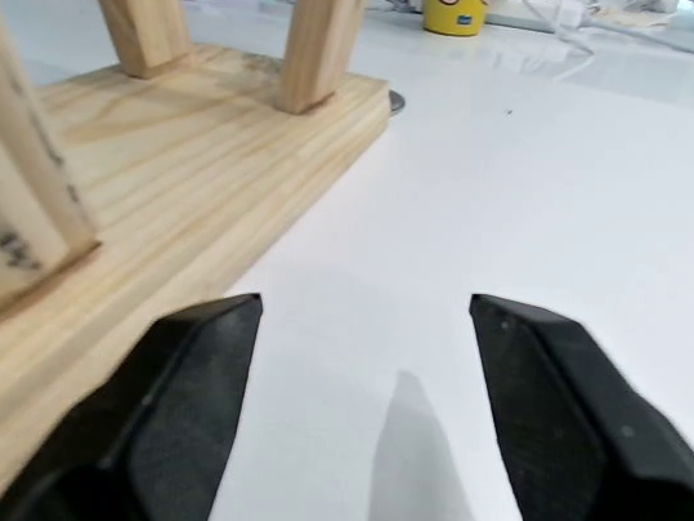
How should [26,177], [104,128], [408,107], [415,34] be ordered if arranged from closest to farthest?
[26,177], [104,128], [408,107], [415,34]

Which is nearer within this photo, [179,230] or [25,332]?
[25,332]

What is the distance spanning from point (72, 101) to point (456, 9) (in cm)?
40.9

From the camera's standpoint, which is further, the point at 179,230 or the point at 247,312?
the point at 179,230

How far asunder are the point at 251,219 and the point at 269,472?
0.09m

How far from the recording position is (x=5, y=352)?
0.278 feet

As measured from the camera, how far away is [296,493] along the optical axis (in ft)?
0.28

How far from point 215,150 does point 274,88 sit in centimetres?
7.7

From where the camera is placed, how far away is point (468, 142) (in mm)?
236

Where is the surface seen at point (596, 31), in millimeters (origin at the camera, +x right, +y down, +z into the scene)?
(335, -305, 543)

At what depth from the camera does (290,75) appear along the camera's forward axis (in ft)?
0.63

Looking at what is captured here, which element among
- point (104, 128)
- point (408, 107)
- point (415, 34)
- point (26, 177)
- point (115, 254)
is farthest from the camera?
point (415, 34)

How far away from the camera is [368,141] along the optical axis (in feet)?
0.73

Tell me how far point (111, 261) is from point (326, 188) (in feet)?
0.33

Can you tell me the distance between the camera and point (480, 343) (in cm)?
9.5

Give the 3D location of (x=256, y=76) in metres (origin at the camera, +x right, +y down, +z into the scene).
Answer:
(-0.052, -0.105, 0.237)

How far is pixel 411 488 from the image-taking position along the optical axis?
3.41 inches

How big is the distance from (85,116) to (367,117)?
0.432ft

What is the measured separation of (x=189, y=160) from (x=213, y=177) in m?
0.02

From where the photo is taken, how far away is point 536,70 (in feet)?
1.21

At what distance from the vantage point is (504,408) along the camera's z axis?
0.263 feet

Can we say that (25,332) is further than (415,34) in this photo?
No

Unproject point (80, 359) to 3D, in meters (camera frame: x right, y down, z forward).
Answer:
(-0.065, 0.024, 0.095)
